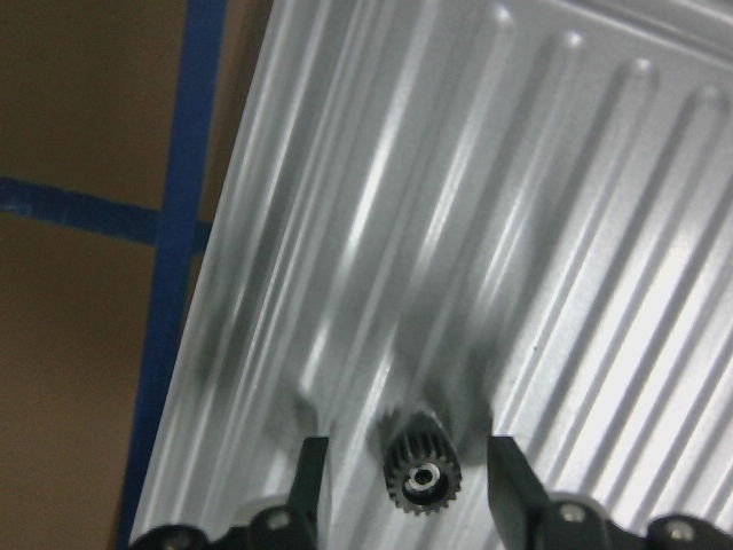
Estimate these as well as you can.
**Does a 50 mm opening suffice to grasp the small black toothed bearing gear across its width? Write 1 for yes and 0 for no.**
1

**Quick one: depth of the small black toothed bearing gear? Roughly is fine. Tell me briefly.**
147 mm or so.

